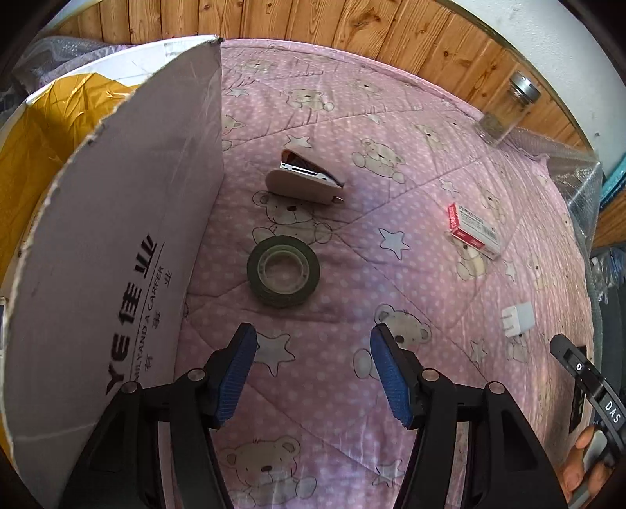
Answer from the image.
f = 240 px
State whether the cardboard box at x=468, y=227 lies to the right or left of the beige stapler at x=303, y=177 as seen in the image. -> right
So if the tape roll at x=277, y=249 were to go to where the cardboard box at x=468, y=227 is, what's that move in the camera's left/right, up/down and forward/back? I need it in mm. -> right 177, up 27, forward 38
Is the tape roll at x=277, y=249 broader than 20 millimetres? (Y/N) -> Y
